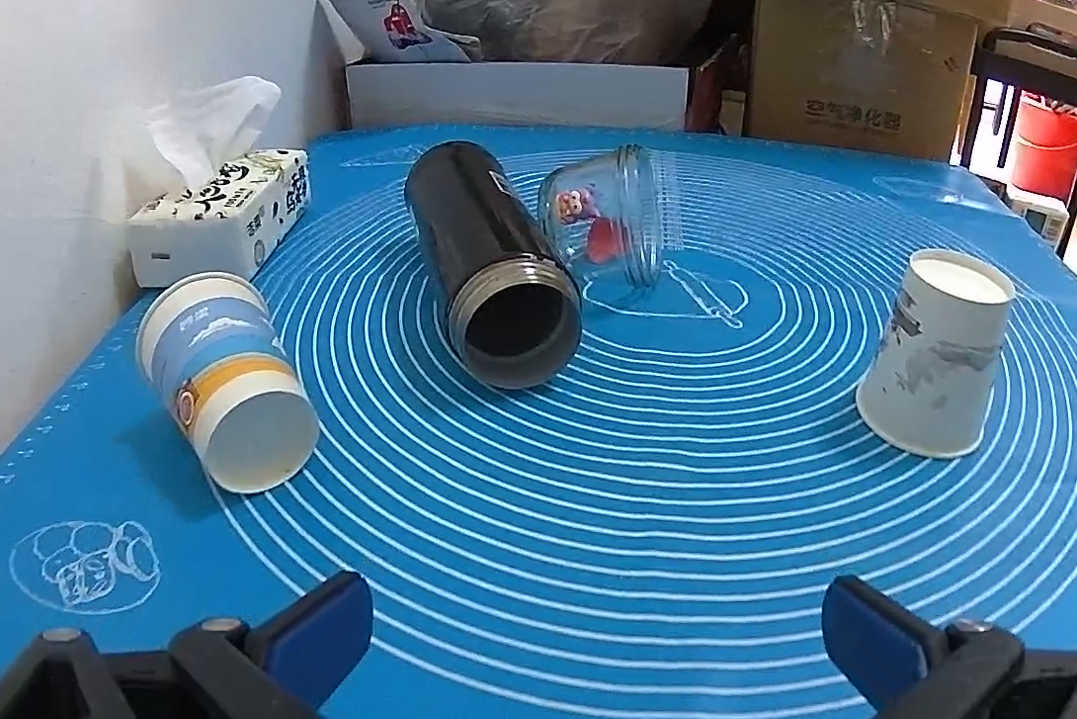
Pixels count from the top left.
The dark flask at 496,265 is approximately 5.6 centimetres in width.
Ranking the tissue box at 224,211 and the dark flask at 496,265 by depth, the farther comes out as the tissue box.
